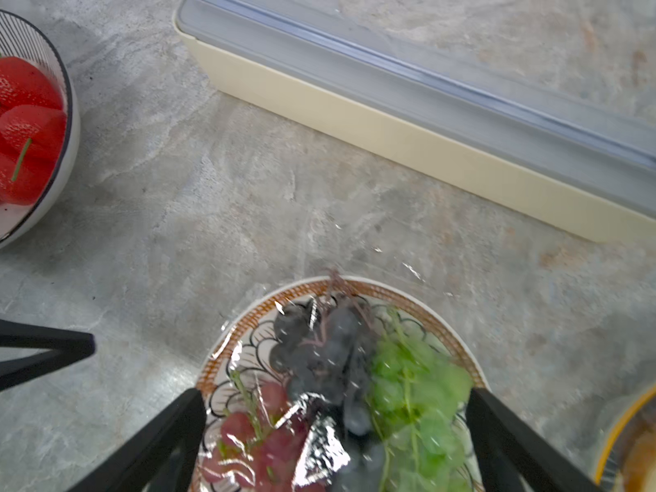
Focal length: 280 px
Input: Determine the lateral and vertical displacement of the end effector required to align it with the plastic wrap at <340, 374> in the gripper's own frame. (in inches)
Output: 0.1 in to the left, 2.1 in down
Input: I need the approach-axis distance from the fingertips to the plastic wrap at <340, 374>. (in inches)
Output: 2.2 in
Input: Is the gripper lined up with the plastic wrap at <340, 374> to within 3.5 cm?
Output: No
